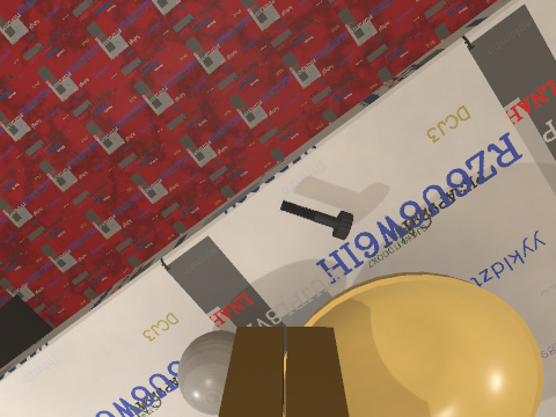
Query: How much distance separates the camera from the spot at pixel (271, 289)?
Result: 257 millimetres.
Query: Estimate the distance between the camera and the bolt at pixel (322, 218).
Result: 233 millimetres.
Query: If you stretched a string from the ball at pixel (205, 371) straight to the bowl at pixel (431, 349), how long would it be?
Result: 128 millimetres.
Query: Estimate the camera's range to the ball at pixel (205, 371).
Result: 229 millimetres.
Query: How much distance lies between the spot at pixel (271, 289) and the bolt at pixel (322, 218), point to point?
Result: 53 millimetres.
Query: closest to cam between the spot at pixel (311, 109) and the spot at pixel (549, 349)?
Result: The spot at pixel (549, 349).
